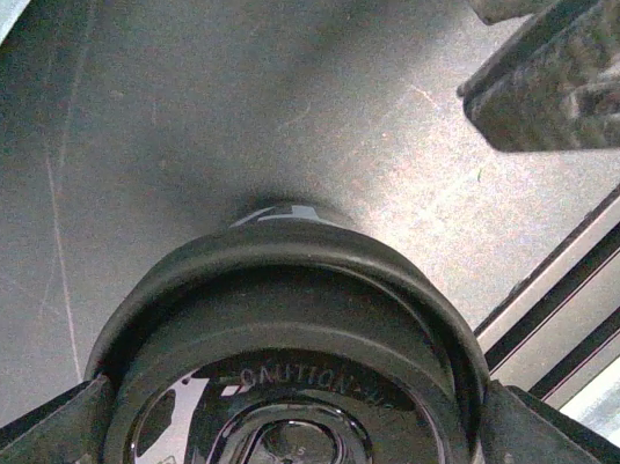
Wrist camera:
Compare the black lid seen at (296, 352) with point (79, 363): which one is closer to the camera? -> The black lid seen at (296, 352).
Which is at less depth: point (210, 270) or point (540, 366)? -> Point (210, 270).
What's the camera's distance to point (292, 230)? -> About 91 millimetres.
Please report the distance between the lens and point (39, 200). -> About 175 millimetres.
